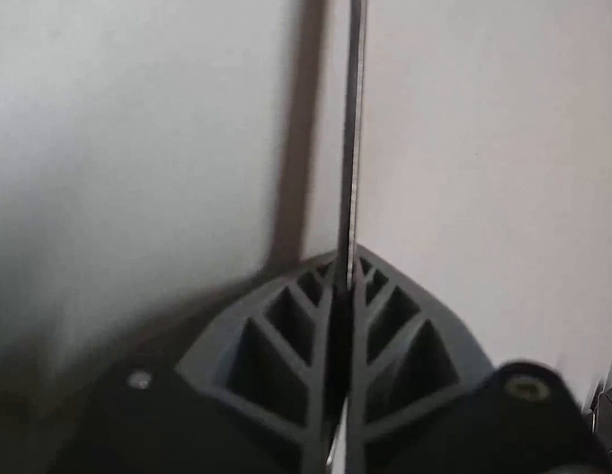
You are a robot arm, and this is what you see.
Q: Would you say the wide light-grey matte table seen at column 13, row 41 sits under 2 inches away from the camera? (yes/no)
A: no
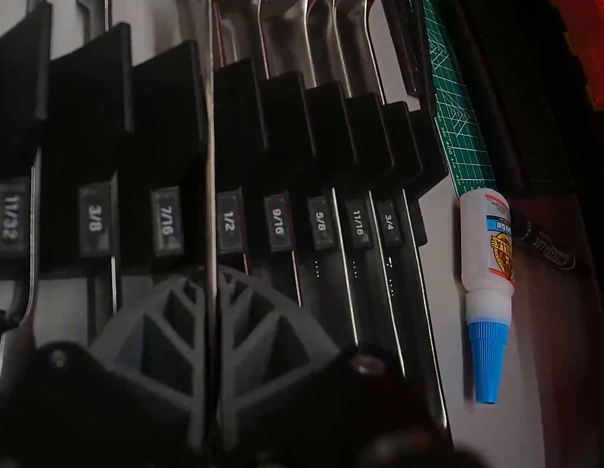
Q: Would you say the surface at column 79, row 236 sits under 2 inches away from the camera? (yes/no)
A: no
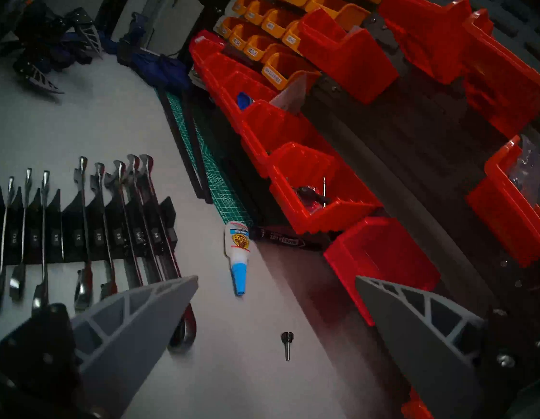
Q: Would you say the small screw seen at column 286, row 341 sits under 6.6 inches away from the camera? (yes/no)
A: no
